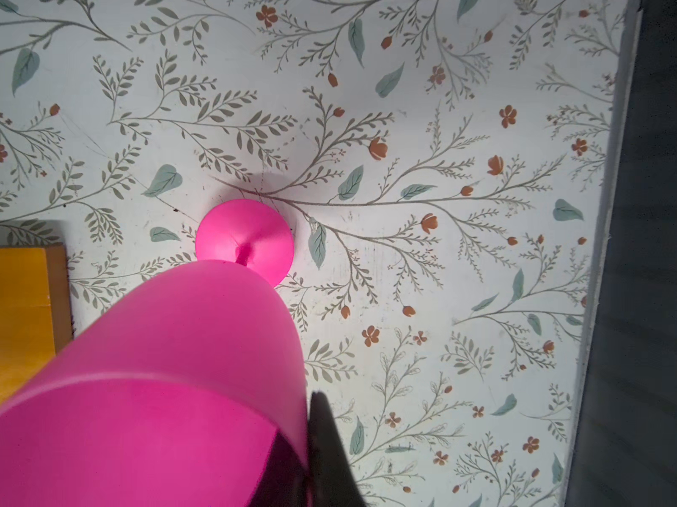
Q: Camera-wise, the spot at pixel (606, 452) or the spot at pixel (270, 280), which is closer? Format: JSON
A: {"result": "spot at pixel (270, 280)"}
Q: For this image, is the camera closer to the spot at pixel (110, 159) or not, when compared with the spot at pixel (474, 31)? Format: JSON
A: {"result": true}
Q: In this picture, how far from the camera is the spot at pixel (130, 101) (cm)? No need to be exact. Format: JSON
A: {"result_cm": 20}
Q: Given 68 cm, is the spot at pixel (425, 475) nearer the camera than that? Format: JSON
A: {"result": true}
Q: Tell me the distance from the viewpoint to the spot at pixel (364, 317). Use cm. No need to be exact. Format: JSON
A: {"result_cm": 25}
